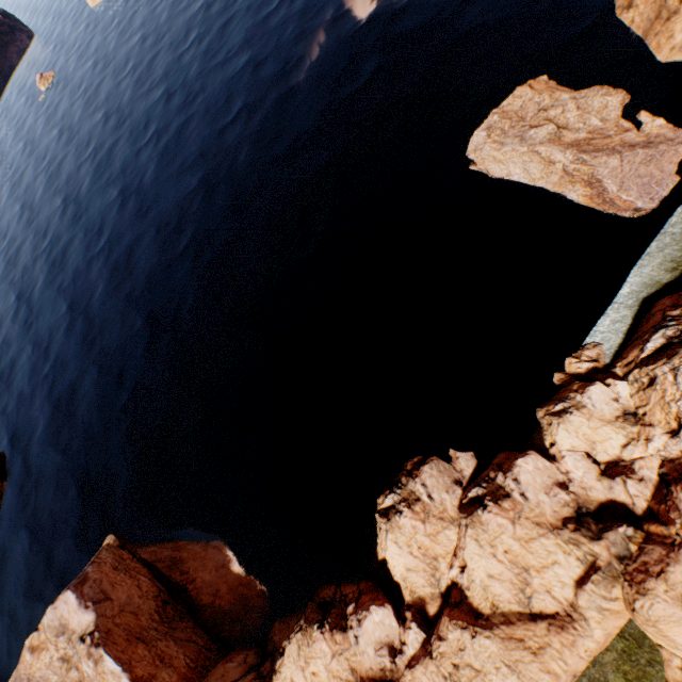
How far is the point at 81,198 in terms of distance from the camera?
2419 inches

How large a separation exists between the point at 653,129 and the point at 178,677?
46195mm

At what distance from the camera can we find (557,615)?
15.3 meters

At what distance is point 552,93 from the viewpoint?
83.9ft

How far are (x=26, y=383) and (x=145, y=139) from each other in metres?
42.7

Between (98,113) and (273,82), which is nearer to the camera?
(273,82)

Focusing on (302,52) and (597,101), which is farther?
(302,52)

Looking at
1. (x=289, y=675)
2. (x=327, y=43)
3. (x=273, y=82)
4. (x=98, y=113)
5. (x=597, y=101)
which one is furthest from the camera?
(x=98, y=113)

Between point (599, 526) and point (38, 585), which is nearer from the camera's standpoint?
point (599, 526)

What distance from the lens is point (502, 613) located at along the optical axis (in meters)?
16.5

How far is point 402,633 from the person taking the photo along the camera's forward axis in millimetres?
18750

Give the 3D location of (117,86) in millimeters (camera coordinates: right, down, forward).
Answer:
(-45869, -52218, 70062)

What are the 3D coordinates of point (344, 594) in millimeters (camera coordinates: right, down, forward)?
(227, 15377, 20719)

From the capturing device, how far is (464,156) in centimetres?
2827

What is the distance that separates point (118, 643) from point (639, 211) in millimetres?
42286

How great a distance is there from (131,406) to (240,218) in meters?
24.3

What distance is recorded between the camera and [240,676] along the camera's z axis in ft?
69.9

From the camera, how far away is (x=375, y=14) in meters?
38.9

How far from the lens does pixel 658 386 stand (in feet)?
51.8

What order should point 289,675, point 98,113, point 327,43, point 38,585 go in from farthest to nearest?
1. point 98,113
2. point 327,43
3. point 38,585
4. point 289,675

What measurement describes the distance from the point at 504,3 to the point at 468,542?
145 feet

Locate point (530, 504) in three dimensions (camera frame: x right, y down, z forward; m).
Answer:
(9.61, 8.31, 17.33)

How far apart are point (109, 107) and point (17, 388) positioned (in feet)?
187
